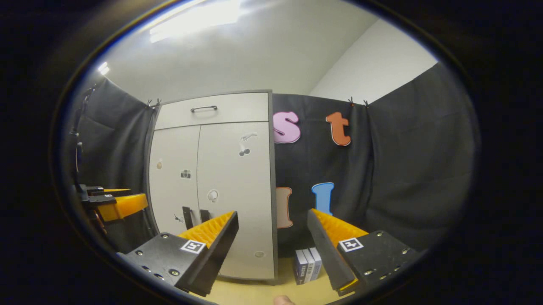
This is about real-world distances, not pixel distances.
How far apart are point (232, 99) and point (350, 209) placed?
99.7 centimetres

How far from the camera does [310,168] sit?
781 mm

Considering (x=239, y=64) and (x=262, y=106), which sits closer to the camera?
(x=262, y=106)

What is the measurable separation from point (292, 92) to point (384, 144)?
2379mm

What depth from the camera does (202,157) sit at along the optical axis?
0.432 m

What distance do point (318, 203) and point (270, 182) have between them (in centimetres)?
49.6

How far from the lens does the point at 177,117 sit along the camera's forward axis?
0.465 metres

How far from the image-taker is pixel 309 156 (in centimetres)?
79.2

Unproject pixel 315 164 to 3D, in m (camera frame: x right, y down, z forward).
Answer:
(0.263, 0.065, 0.786)

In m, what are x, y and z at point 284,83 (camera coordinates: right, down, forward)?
(0.244, -1.554, 2.253)

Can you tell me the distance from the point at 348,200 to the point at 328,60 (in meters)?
2.267

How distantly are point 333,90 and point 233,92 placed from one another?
5.740 feet

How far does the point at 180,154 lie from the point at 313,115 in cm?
81.6

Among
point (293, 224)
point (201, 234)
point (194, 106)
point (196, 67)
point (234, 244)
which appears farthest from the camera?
point (196, 67)

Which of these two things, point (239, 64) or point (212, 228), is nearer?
point (212, 228)

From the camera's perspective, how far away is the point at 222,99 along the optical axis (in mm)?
505

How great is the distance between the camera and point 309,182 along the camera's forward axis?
0.768m

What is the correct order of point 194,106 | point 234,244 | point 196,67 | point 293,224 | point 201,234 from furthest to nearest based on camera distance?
point 196,67 → point 293,224 → point 194,106 → point 234,244 → point 201,234

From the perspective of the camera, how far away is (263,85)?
7.518 ft

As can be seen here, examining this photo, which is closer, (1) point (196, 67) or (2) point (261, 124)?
(2) point (261, 124)

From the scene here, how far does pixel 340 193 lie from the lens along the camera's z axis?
76.7 centimetres

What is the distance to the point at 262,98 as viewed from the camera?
0.517 metres

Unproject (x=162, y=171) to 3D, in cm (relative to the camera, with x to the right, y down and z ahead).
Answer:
(-42.0, 7.3, 39.3)
